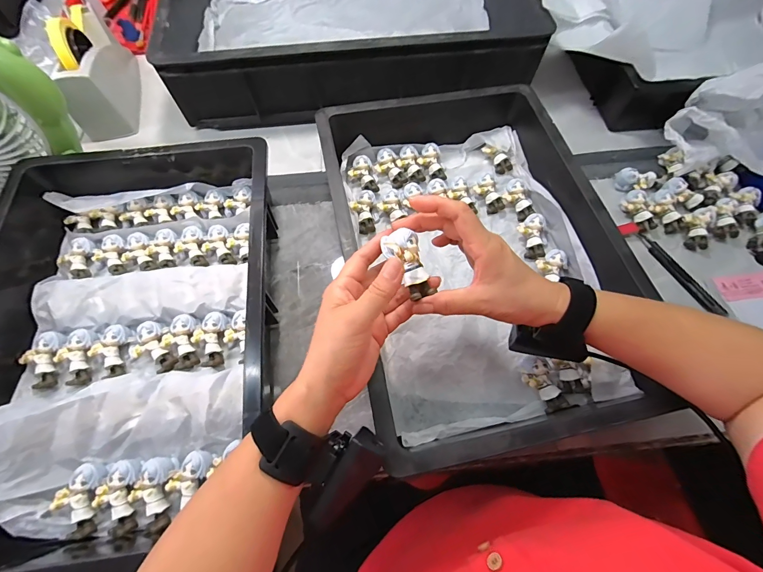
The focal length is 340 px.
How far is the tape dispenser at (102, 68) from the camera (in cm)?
55.2
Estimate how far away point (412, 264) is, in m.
0.275
